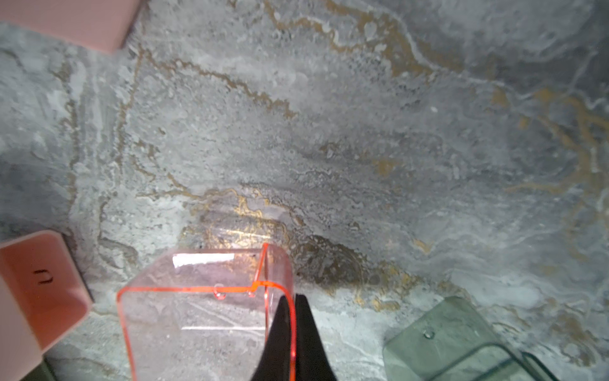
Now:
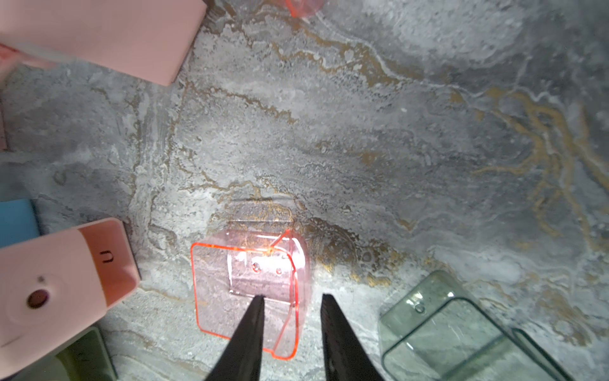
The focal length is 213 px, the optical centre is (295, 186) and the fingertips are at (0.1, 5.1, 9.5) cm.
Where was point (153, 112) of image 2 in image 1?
[93, 90]
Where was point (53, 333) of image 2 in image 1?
out of view
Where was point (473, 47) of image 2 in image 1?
[529, 33]
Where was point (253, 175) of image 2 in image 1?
[237, 182]
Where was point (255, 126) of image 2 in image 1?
[240, 118]
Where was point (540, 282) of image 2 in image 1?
[557, 307]
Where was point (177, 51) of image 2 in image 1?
[123, 2]
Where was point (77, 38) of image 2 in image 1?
out of view
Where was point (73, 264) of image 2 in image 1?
out of view
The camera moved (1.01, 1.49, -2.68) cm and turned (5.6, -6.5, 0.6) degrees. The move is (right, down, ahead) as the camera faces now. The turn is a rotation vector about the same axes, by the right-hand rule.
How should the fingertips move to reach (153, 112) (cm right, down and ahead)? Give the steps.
Same point in image 1: (93, 90)
Lens distortion: small
With the camera's turn undone = (93, 90) rotated by (-5.6, 6.5, -0.6) degrees = (140, 123)
Parallax in x = 140 − 153 = -13 px
Pixels from centre = 140 − 295 = -155 px
Depth = (focal length × move right − pixels from centre × move ahead) ÷ parallax = (213 × 1.01 − (-155) × (-2.68)) ÷ (-13) = (215.13 − 415.4) ÷ (-13) = -200.27 ÷ (-13) = 15.4 cm
Right of the camera ≈ -10.2 cm
Down from the camera ≈ -5.0 cm
Offset = (right, down, depth) − fingertips = (-10.2, -5.0, 15.4) − (0.1, 5.1, 9.5) = (-10.3, -10.1, 5.9) cm
Is that point where the fingertips would close? no
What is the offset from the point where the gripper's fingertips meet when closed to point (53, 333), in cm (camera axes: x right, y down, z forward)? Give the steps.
Same point in image 1: out of view, so can't triangulate
Depth ≈ 11.1 cm
Right of the camera ≈ -12.6 cm
Down from the camera ≈ 7.2 cm
Offset = (right, down, depth) − fingertips = (-12.6, 7.2, 11.1) − (0.1, 5.1, 9.5) = (-12.7, 2.1, 1.6) cm
Is that point where the fingertips would close? no
